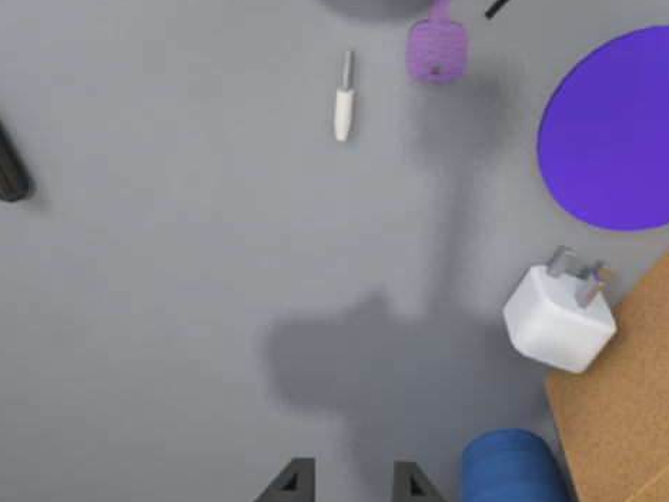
The camera is separated from the key at [437, 44] by 28.0 cm.
The distance from the camera to the coaster at [649, 127] is 29.4 cm.
Comparing how far the spot at [411, 448] and the charger at [559, 314] are from the camera, the nearer is the charger at [559, 314].
Looking through the camera, the plug at [344, 99] is about 29.1 cm away.
The estimated depth of the spot at [479, 60] from the camera is 28.6 cm.
Out of the spot at [111, 412] and the spot at [578, 411], the one further from the camera is the spot at [111, 412].
